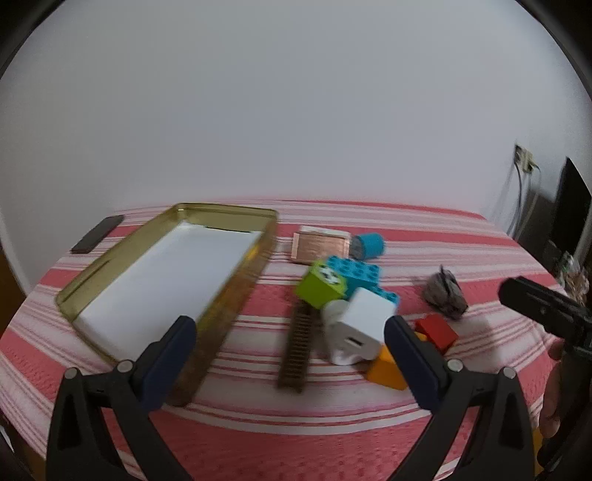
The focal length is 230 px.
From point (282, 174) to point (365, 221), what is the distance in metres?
0.220

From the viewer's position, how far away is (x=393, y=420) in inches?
4.90

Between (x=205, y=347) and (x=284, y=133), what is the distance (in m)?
0.442

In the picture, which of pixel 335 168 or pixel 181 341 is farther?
pixel 335 168

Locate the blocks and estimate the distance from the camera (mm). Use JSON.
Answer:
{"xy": [355, 274], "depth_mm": 224}

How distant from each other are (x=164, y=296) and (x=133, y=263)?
0.100 m

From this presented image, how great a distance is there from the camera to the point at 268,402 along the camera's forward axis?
0.462 feet

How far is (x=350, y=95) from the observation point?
379 millimetres

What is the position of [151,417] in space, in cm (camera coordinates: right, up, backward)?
(-10.5, -12.4, -11.3)

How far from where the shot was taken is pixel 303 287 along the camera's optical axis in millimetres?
206

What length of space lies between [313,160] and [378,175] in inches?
5.96

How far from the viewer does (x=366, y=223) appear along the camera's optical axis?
393 millimetres

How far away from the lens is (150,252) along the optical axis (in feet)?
0.951

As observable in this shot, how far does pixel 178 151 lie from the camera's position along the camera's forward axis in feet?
1.591

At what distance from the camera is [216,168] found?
0.505m

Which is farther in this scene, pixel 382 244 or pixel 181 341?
pixel 382 244

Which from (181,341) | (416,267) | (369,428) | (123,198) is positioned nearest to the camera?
(181,341)

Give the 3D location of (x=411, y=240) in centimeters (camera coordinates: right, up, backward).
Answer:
(20.3, 2.1, -34.8)

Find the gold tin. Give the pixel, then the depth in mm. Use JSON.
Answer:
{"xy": [255, 266], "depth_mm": 240}
